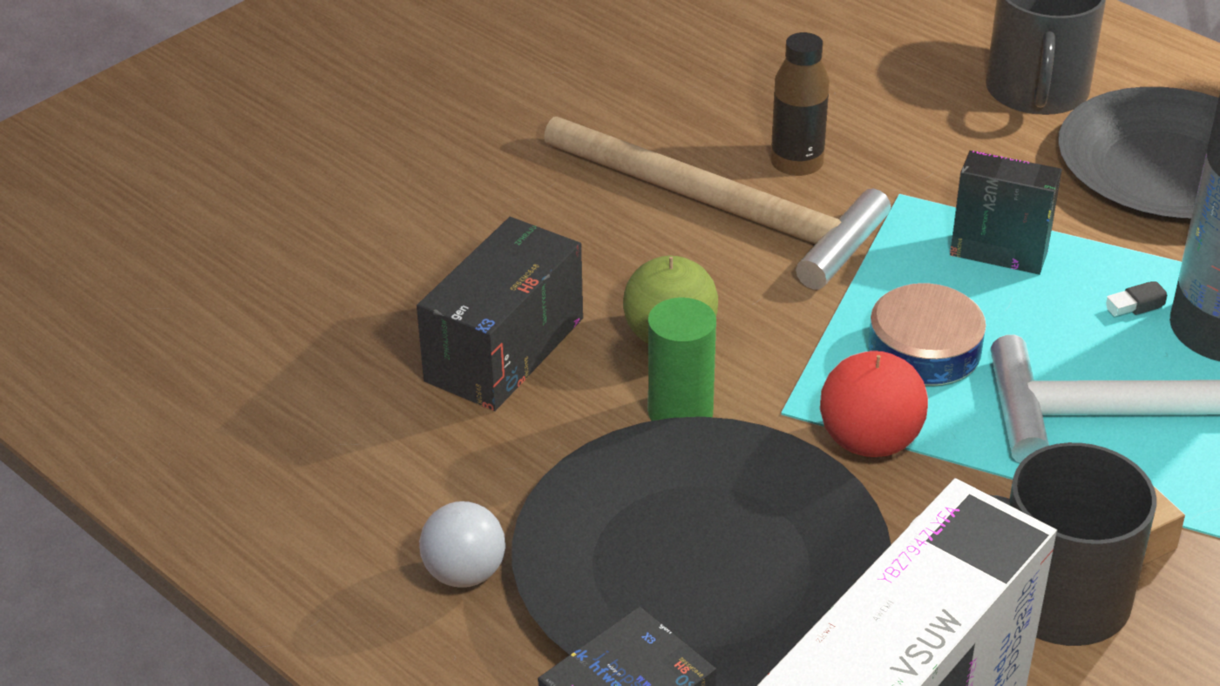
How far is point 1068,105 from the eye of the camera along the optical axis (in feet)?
5.771

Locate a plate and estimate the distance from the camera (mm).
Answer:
[696,539], 1377 mm

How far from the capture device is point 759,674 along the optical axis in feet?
4.174

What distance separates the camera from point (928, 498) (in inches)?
55.50

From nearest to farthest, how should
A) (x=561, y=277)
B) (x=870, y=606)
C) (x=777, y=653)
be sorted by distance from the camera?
(x=870, y=606)
(x=777, y=653)
(x=561, y=277)

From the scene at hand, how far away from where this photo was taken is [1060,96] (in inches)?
68.84

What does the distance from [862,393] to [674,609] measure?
7.99 inches

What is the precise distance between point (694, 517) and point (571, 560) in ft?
0.310

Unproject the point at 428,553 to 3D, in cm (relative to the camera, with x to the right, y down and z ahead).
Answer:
(-11.9, 13.8, 132.3)

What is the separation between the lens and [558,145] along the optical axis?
1.713 metres

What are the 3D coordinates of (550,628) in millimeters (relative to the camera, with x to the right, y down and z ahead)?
(-38, 184, 1298)

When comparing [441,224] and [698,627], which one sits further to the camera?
[441,224]

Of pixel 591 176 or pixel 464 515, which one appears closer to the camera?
pixel 464 515

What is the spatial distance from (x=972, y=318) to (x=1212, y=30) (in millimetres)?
1849

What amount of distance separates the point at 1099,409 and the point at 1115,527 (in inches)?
5.54

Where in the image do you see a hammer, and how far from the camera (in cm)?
(1082, 397), 145.1 cm

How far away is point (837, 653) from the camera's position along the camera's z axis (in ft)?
3.122

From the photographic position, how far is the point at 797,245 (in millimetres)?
1625

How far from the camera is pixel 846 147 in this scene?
1.726m
